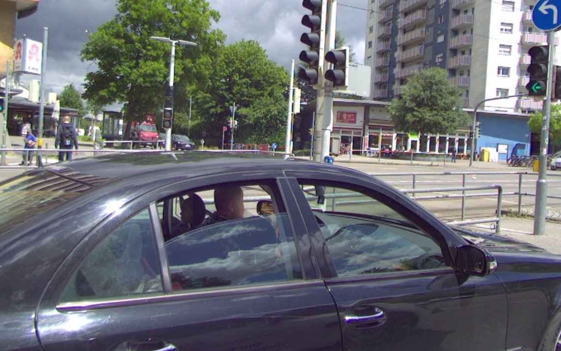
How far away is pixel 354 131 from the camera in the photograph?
59683mm

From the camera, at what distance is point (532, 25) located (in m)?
8.28

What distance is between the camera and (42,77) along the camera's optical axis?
13445 mm

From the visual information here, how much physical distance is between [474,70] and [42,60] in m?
63.9

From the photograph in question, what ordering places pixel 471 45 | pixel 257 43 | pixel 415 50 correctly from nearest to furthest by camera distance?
1. pixel 257 43
2. pixel 471 45
3. pixel 415 50

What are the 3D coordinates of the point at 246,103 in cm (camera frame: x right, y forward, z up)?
(-438, 6053, 866)

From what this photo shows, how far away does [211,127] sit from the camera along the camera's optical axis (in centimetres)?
7139

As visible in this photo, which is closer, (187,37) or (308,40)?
(308,40)

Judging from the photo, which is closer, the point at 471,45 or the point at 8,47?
the point at 8,47

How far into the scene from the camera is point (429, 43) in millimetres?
75808

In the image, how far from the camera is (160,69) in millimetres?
27792

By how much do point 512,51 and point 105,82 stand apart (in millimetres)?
56551

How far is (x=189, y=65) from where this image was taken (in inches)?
1349

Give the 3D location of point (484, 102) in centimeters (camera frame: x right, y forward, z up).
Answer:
(2657, 6582, 922)

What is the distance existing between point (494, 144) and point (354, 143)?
632 inches

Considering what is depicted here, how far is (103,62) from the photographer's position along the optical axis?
28.0 m

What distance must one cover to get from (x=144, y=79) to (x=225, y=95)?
3479cm

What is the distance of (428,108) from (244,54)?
25.0 meters

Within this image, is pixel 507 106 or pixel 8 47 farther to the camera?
pixel 507 106

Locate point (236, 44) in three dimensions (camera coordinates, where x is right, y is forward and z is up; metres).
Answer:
(-5.96, 63.72, 16.72)

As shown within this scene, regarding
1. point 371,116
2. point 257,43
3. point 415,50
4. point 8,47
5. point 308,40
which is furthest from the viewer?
point 415,50

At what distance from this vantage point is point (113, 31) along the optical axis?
28124 millimetres

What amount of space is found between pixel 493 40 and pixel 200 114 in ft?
131
